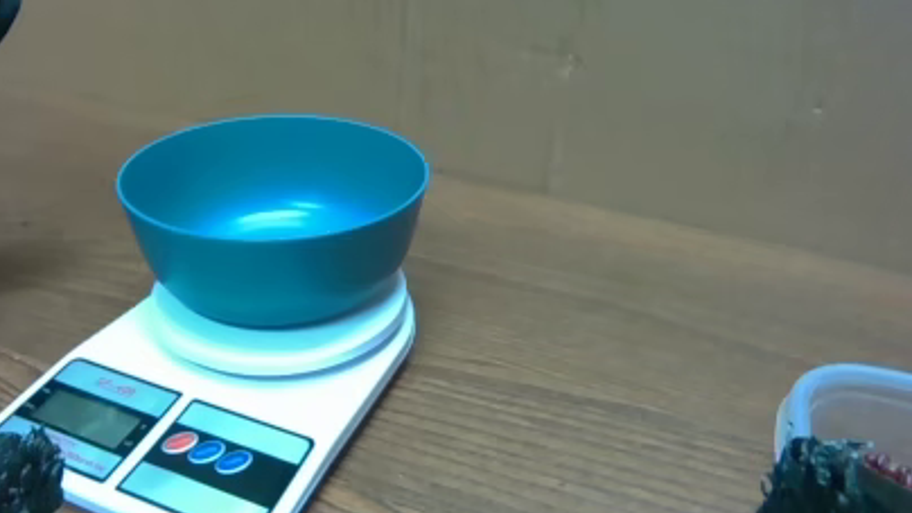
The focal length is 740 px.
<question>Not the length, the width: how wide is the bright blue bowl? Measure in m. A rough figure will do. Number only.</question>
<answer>0.14</answer>
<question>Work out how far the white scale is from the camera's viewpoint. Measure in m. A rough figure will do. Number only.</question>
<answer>0.34</answer>
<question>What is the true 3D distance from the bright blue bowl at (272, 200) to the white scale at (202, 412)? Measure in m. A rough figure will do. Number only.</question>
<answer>0.17</answer>
